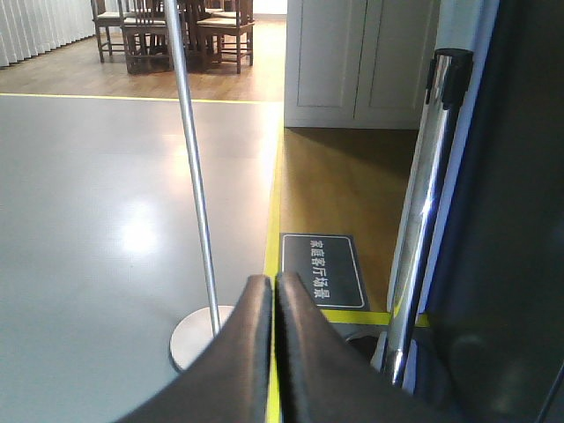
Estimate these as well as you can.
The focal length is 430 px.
**Question:** Can you tell me which is farther away, the point at (282, 349) or the point at (144, 166)?
**Answer:** point at (144, 166)

**Question:** How long would a straight line from the point at (135, 306) to the point at (38, 142) be, in meters?
**Answer:** 1.97

**Question:** Is the point at (38, 142) nearer to the camera than the point at (133, 402), or the other way round?
**Answer:** point at (133, 402)

**Question:** I'm trying to figure out if the point at (135, 306) or the point at (297, 400) is closer to the camera. Which?
**Answer:** point at (297, 400)

